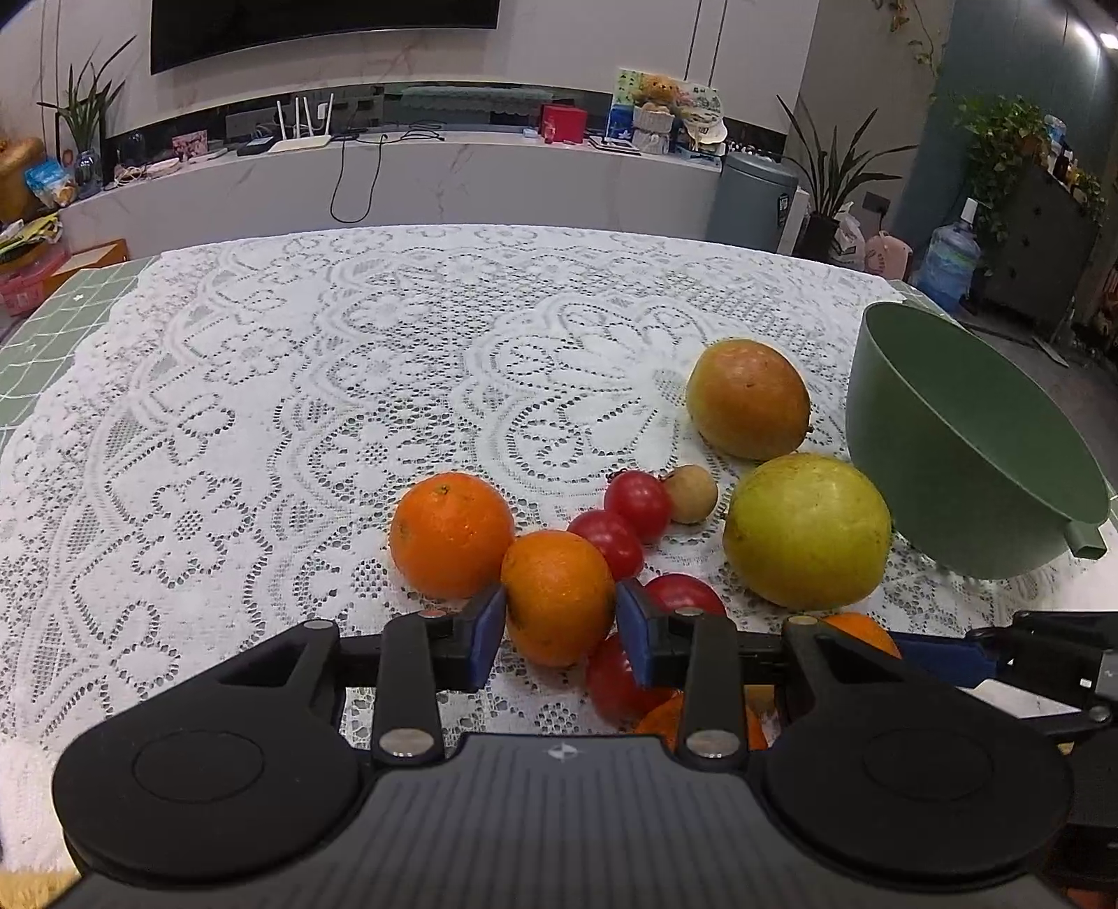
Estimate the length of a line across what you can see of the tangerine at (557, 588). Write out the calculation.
True span ≈ 4.4 cm
Edge pixels: (557, 530), (557, 668)
Apparent span = 668 - 530 = 138 px
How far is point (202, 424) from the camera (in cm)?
23.7
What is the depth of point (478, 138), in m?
1.414
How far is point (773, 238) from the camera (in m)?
1.483
